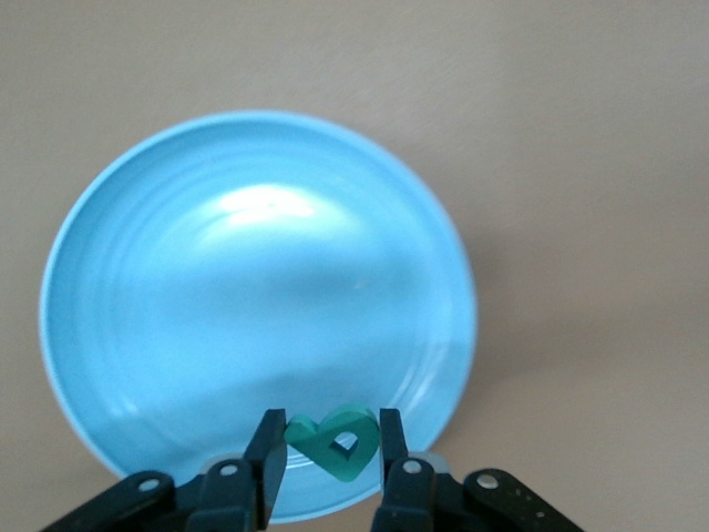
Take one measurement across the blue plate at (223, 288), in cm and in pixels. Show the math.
Real size ≈ 19.4 cm
Edges: (40, 319), (468, 263)
Apparent size = √((468 − 40)² + (319 − 263)²) = 432 px
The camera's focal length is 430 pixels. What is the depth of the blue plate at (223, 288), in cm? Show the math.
Depth = focal length × real size ÷ apparent size = 430 × 19.4 ÷ 432 = 19.3 cm
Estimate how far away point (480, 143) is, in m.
0.220
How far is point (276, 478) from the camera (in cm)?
14.5
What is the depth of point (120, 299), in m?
0.207
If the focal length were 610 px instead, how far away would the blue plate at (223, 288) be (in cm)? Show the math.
Depth = focal length × real size ÷ apparent size = 610 × 19.4 ÷ 432 = 27.4 cm
